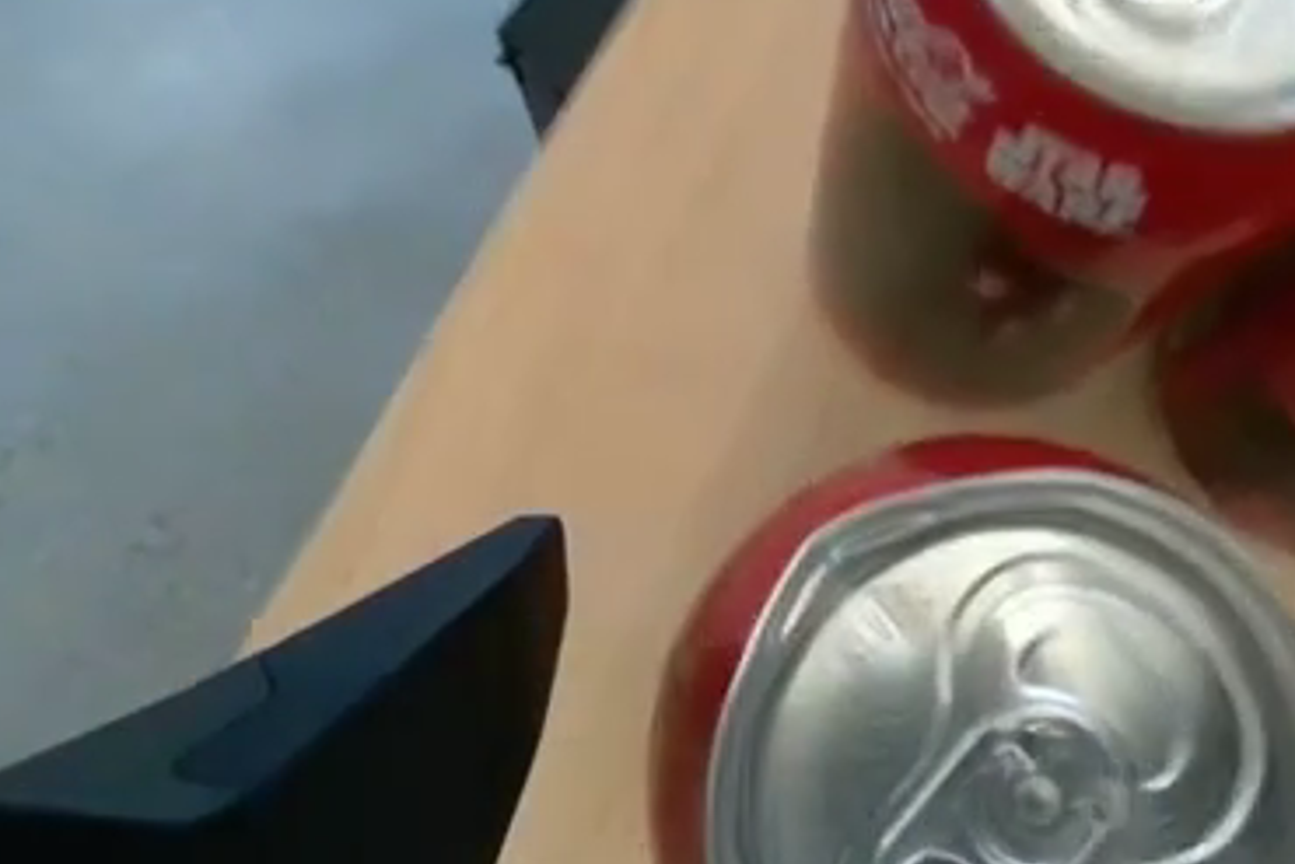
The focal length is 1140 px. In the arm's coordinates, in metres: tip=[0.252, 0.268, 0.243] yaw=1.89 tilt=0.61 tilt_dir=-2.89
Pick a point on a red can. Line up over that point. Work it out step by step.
Red can: pixel (1006, 739)
Spot straight below the gripper: (926, 562)
Gap right in the picture ≈ 0.004 m
Gap up in the picture ≈ -0.015 m
Picture right, in the arm's axes = (cos(yaw), sin(yaw)) = (cos(1.89), sin(1.89)) = (-0.314, 0.949)
Picture up, in the arm's axes = (-sin(yaw), cos(yaw)) = (-0.949, -0.314)
Move = gap right * picture right + gap up * picture up = 0.004 * (-0.314, 0.949) + (-0.015) * (-0.949, -0.314) = (0.013, 0.009) m
Goal = tip + move = (0.252, 0.268) + (0.013, 0.009) = (0.265, 0.277) m
Length of the move = sqrt(0.013^2 + 0.009^2) = 0.016 m
Lined up already (within 0.02 m)? 0.016 < 0.02, so yes
